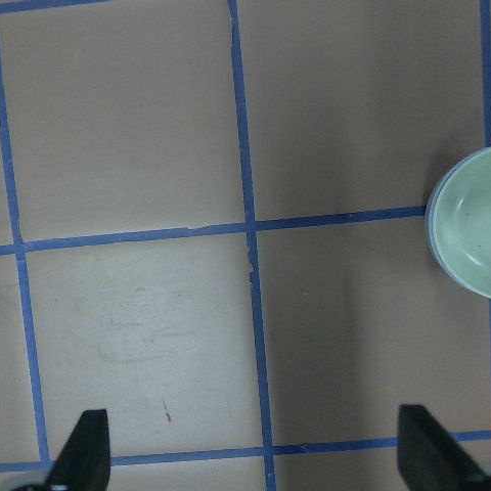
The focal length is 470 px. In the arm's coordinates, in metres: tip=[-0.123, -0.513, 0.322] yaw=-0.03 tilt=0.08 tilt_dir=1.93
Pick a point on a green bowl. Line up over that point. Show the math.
Green bowl: at (482, 209)
Going straight down, the gripper lands at: (237, 289)
Gap right in the image ~ 0.240 m
Gap up in the image ~ 0.076 m
Image right, in the arm's axes = (cos(yaw), sin(yaw)) = (cos(-0.03), sin(-0.03)) = (1.000, -0.030)
Image up, in the arm's axes = (-sin(yaw), cos(yaw)) = (0.030, 1.000)
Move = gap right * image right + gap up * image up = 0.240 * (1.000, -0.030) + 0.076 * (0.030, 1.000) = (0.242, 0.069) m
New position = tip + move = (-0.123, -0.513) + (0.242, 0.069) = (0.119, -0.444) m
Length of the move = sqrt(0.242**2 + 0.069**2) = 0.252 m
Lined up before the move (within 0.02 m)? 0.252 >= 0.02, so no
